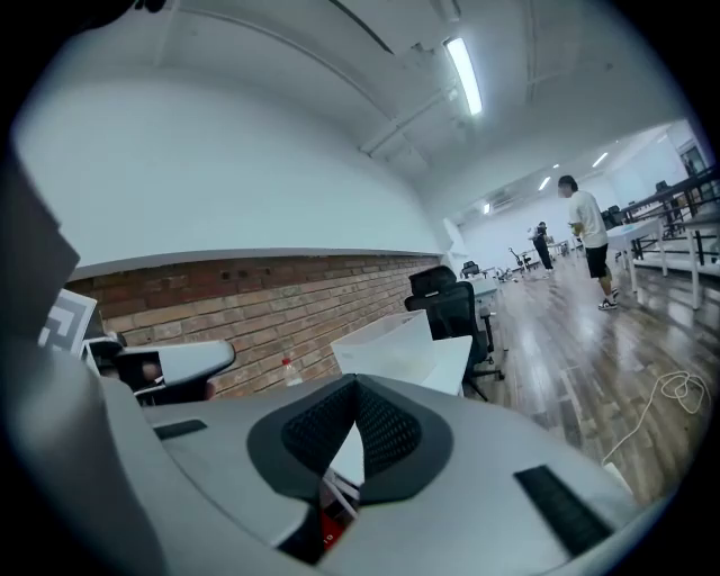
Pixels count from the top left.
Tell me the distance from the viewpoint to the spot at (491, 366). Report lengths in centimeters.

approximately 138.8 centimeters

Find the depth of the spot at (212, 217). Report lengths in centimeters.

approximately 50.5 centimeters

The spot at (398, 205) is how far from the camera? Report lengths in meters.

approximately 1.890 meters

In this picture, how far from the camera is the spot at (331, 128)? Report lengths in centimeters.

approximately 135.2 centimeters

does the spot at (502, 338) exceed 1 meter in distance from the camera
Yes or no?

yes

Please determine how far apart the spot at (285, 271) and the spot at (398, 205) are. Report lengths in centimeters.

approximately 163.4 centimeters

